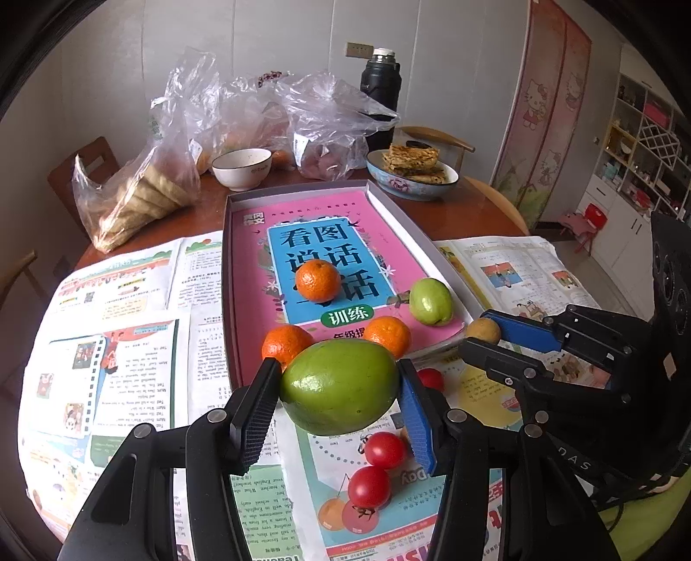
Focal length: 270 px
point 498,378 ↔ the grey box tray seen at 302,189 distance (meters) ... 0.36
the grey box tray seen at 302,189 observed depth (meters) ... 0.38
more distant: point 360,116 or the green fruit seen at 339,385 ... point 360,116
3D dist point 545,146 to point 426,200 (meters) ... 1.82
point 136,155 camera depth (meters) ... 0.83
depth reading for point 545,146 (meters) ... 1.28
